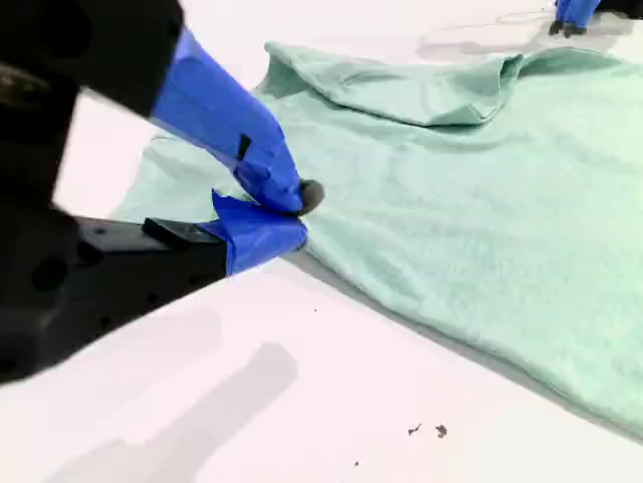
Say the depth of the spot at column 269, row 280. (in millimetres) Answer in JSON.
=> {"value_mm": 133}
Say the depth of the spot at column 208, row 294. (in millimetres) Answer in JSON.
=> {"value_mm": 132}
Taking the spot at column 348, row 328 as the reference, how far behind it is the spot at column 356, row 121 in depth? (in millimetres) Answer in JSON.
=> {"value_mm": 65}
how far between the spot at column 192, row 351 and the spot at column 356, row 121
(in millimetres) Answer in JSON.
=> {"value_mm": 122}
